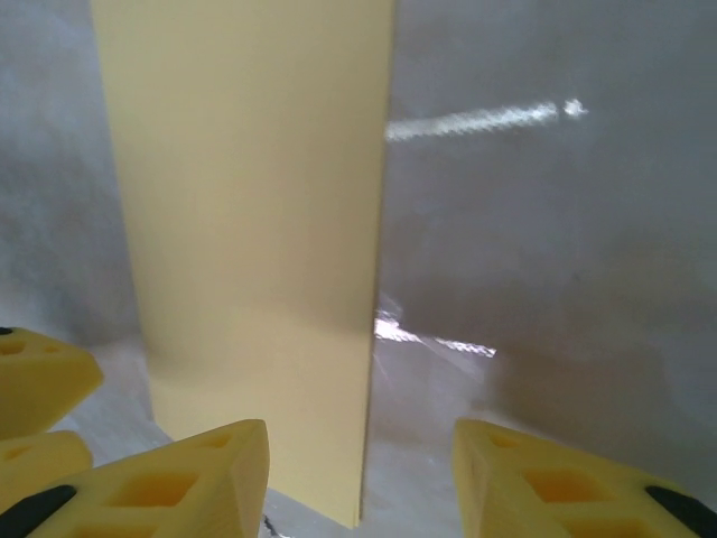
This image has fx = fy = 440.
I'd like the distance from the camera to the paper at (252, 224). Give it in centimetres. 12.0 cm
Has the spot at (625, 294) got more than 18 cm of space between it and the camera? no
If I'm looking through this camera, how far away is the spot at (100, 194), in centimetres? 15.2 cm
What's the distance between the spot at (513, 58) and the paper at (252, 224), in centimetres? 7.5 cm
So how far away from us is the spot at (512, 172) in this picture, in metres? 0.081 m
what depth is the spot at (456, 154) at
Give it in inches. 3.4 in
